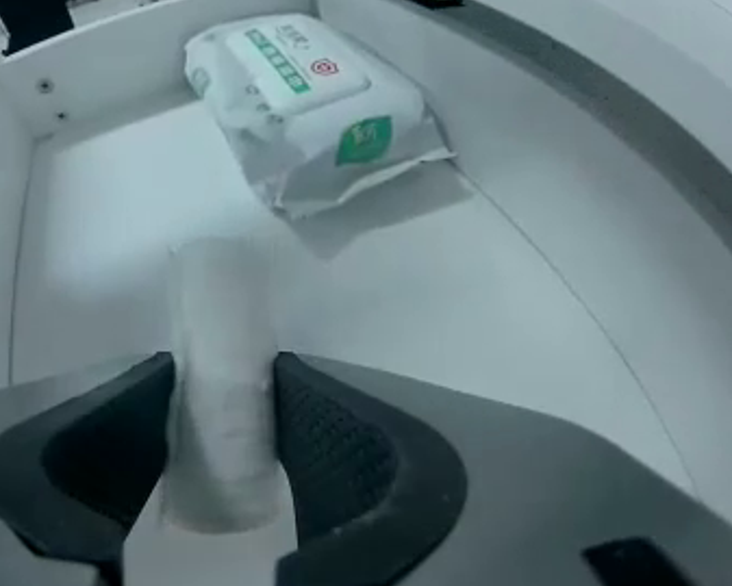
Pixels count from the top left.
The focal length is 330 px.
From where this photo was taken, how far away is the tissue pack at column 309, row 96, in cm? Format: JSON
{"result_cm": 15.2}
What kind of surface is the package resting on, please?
It is resting on a plain white surface with raised sides.
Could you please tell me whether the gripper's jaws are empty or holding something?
Holding something
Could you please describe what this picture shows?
A gripper with dark, textured pads holds a pale, blurry cylindrical object above a white surface, with a white and green soft plastic package lying beyond it.
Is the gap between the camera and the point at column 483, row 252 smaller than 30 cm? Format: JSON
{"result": true}
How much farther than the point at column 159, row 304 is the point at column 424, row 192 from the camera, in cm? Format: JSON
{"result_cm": 5.3}
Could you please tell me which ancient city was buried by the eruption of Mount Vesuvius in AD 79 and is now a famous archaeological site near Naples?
The Roman city of Pompeii was buried by that eruption.
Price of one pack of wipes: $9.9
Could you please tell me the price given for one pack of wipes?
$9.9
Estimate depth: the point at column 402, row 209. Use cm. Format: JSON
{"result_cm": 18.7}
